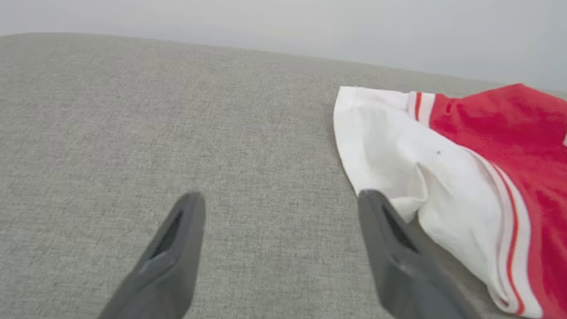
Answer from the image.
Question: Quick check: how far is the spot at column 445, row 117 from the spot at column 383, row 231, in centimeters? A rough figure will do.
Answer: Around 20 cm, point to point.

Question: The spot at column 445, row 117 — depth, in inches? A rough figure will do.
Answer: About 10 in from the camera.

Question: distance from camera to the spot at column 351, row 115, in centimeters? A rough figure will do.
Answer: About 26 cm from the camera.

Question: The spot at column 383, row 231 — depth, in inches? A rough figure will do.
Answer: Close to 3 in.

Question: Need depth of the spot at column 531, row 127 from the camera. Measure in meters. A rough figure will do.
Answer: I'd estimate 0.24 m.

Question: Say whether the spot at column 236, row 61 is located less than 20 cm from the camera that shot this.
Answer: no

